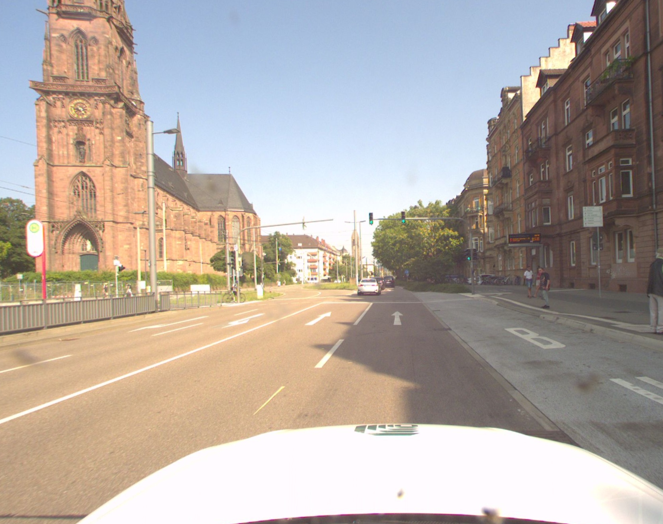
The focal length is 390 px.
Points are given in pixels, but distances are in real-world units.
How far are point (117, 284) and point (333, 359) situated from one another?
182 feet

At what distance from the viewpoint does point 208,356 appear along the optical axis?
26.5 feet

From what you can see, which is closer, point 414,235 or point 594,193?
point 594,193

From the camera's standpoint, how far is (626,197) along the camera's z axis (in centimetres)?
1862

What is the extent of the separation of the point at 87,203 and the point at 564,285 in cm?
7045

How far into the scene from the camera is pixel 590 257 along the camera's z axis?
24.3 metres

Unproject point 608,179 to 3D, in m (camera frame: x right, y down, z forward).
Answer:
(15.31, -4.49, 19.75)

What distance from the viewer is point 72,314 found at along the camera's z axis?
47.3 feet

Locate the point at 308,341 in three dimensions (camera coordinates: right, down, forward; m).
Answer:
(-0.50, 1.93, 9.63)

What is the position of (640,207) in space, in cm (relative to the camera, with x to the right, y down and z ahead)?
(1624, -286, 1854)

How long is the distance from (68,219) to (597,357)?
253 ft

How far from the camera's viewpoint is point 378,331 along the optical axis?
10.9 meters

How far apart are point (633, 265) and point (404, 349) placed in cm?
1867

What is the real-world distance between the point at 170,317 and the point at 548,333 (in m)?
16.2

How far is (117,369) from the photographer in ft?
24.1

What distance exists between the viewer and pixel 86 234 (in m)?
69.0

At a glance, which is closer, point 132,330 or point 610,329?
point 610,329

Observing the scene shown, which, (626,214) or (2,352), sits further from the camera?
(626,214)

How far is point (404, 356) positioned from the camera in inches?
286

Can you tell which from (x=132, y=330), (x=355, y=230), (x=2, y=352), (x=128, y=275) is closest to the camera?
(x=2, y=352)

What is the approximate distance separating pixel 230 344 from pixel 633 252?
2190cm

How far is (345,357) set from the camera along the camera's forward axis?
744 cm

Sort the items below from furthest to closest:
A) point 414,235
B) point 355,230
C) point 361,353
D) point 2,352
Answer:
point 414,235 → point 355,230 → point 2,352 → point 361,353
